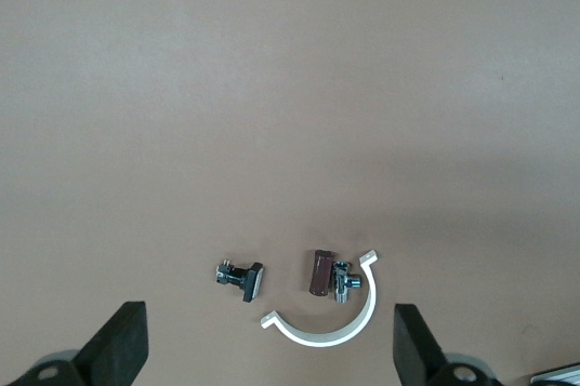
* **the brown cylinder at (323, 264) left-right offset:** 4.7 cm to the right
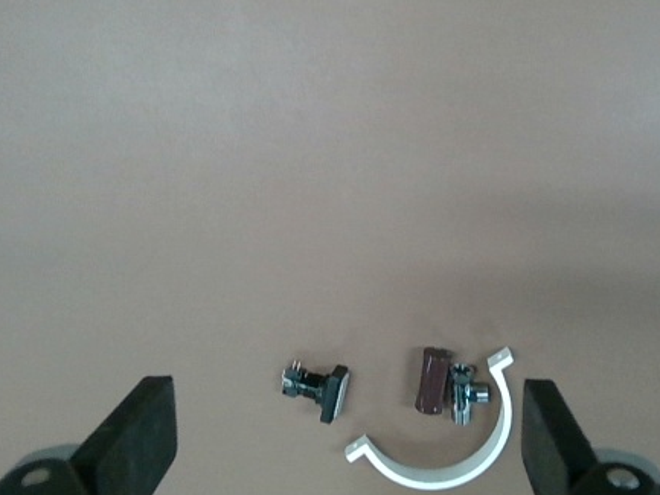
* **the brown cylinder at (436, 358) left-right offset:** 6.0 cm to the right
